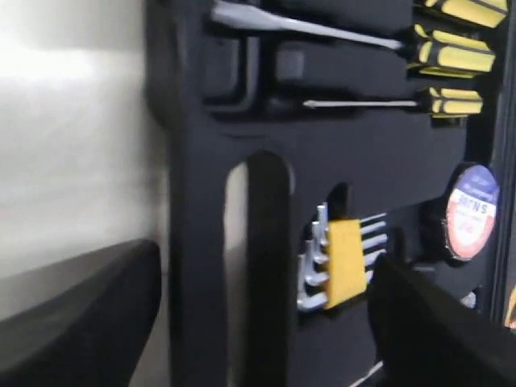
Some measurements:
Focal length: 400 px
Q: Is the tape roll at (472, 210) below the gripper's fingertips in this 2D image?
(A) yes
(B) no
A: B
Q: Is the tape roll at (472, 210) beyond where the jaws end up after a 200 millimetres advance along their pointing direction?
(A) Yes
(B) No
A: B
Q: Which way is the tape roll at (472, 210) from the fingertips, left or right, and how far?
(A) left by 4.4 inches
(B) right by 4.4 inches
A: B
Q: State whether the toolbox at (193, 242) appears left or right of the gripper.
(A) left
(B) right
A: A
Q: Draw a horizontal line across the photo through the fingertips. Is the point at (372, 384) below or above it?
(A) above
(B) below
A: B
